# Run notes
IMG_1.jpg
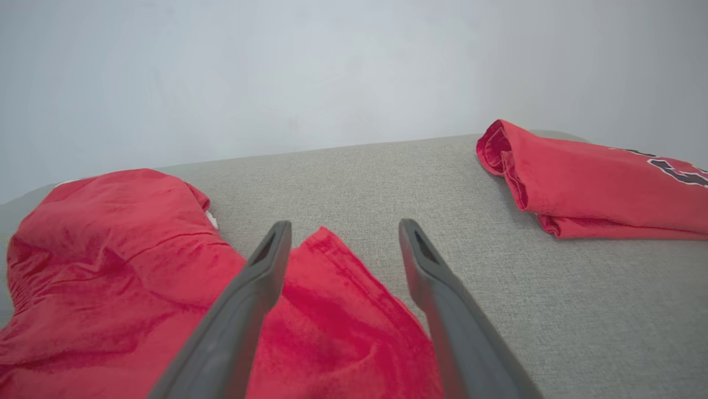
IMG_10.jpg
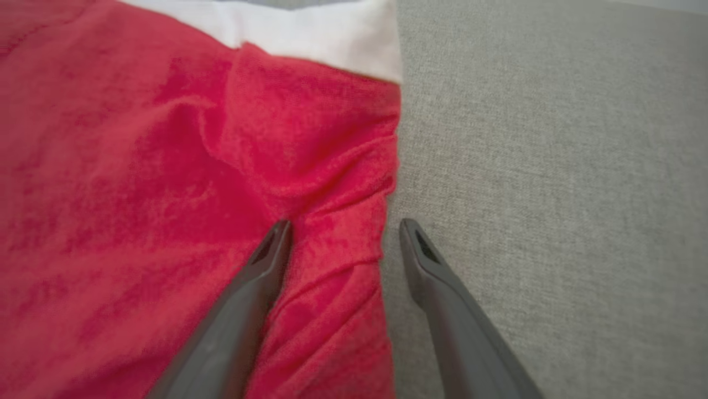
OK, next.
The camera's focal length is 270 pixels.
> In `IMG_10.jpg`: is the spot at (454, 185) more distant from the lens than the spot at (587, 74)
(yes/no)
No
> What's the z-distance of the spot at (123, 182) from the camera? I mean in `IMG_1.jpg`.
254 mm
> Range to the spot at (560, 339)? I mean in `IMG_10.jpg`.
81 mm
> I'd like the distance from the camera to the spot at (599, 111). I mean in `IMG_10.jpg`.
129 mm
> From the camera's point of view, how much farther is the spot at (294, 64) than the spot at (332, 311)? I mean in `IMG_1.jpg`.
366 mm
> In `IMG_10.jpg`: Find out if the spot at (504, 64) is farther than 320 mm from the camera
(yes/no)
No
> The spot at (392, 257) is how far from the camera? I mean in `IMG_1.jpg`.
218 mm
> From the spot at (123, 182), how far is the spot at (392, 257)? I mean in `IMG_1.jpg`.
260 mm
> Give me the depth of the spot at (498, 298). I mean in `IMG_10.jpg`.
88 mm
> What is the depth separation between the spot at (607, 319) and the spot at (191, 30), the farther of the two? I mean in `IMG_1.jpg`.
352 mm
